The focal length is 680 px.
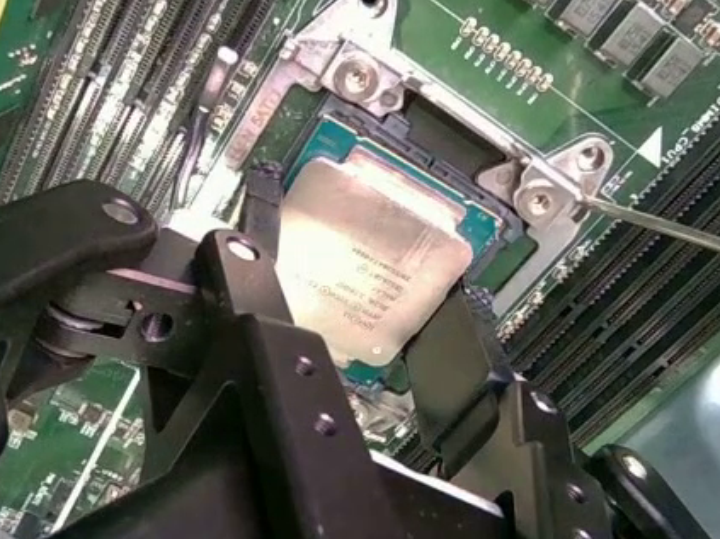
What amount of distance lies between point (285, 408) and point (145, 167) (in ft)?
0.28

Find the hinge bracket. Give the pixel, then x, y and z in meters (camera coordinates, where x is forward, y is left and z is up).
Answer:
(537,198), at (0.146, -0.037, 0.015)

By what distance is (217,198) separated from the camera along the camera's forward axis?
147 mm

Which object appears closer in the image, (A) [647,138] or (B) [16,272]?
(B) [16,272]

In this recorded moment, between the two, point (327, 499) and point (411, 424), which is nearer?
point (327, 499)

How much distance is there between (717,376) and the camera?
17.2cm

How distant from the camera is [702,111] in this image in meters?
0.14

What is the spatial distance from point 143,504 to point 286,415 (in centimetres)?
1.8

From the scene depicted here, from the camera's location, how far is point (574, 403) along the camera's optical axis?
17.5 centimetres

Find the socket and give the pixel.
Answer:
(441, 128)

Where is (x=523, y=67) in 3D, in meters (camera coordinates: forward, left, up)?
(0.138, -0.032, 0.040)

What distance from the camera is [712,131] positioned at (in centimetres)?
14.7

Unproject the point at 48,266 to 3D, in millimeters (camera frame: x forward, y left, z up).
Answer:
(84, 40, 0)

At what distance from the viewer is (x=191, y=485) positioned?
6.8cm

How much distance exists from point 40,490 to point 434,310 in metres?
0.13

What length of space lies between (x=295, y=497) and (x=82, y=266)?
47 millimetres

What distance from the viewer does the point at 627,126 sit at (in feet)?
0.47

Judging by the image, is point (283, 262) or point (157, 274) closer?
point (157, 274)

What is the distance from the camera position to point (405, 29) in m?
0.13
